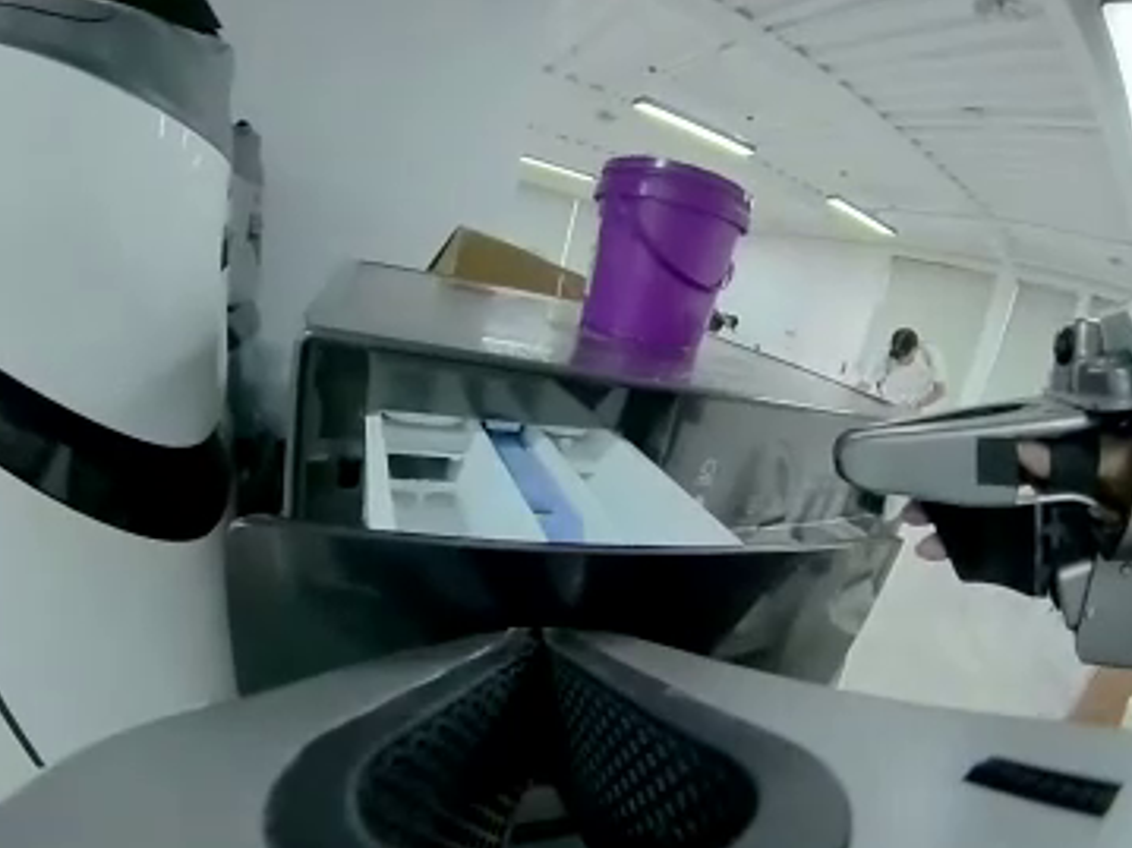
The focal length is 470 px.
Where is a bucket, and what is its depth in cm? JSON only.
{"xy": [670, 215], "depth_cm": 42.7}
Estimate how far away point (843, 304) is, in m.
5.753
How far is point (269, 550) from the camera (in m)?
0.100
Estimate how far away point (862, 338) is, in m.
5.567
